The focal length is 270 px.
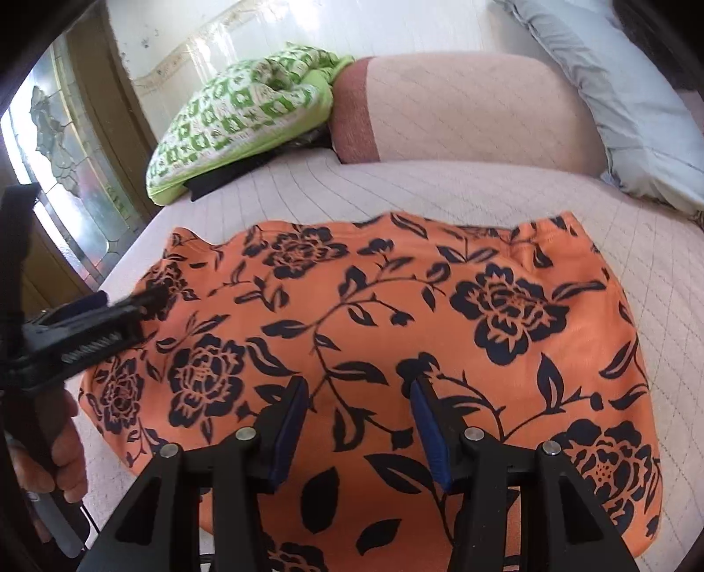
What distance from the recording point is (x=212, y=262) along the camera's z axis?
0.27 m

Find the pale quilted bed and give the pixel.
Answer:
(484,194)

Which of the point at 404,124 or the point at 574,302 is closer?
the point at 574,302

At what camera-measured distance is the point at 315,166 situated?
452 mm

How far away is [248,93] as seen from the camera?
294 mm

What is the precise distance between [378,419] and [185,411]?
12.7 cm

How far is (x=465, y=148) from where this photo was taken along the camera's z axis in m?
0.37

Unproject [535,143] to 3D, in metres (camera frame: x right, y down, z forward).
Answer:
(0.301, -0.276, 0.317)

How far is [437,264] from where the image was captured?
18.2 cm

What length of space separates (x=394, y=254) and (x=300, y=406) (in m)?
0.13

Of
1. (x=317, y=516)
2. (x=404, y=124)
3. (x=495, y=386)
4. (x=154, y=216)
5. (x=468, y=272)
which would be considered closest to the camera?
(x=317, y=516)

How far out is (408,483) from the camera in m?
0.10

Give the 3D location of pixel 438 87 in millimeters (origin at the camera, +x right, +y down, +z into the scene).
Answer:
(137, -371, 327)

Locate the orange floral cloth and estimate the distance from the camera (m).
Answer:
(379,343), 0.155 m

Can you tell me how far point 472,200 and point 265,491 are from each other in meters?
0.32

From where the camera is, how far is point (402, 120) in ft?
1.24

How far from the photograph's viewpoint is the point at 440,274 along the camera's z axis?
177mm

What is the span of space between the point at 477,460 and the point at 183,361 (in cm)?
19.8

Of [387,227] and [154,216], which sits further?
[154,216]
